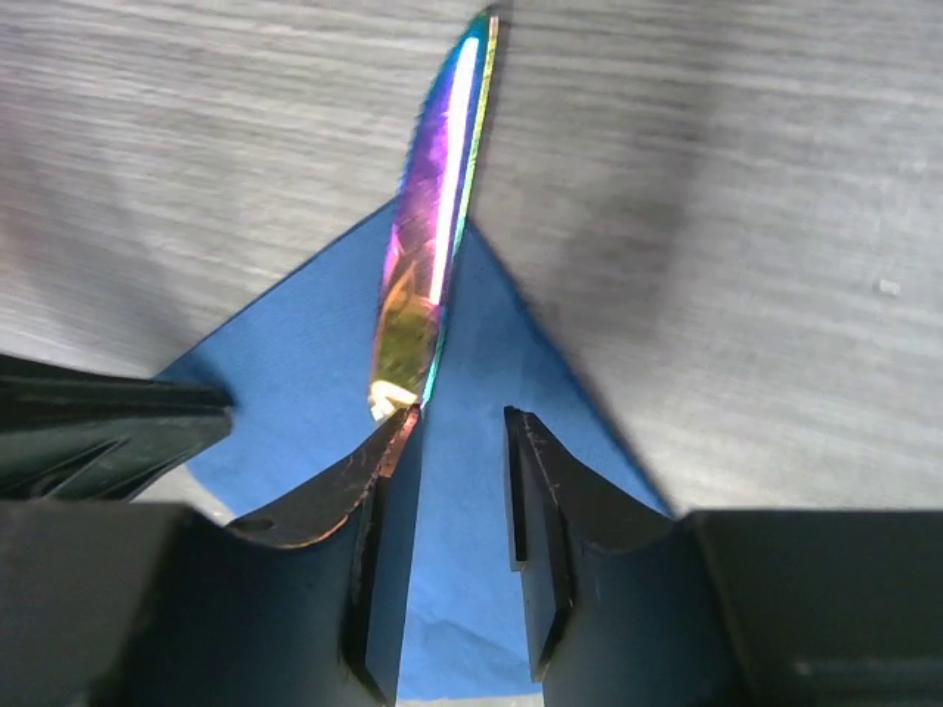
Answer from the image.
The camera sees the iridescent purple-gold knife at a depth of 13.1 cm.
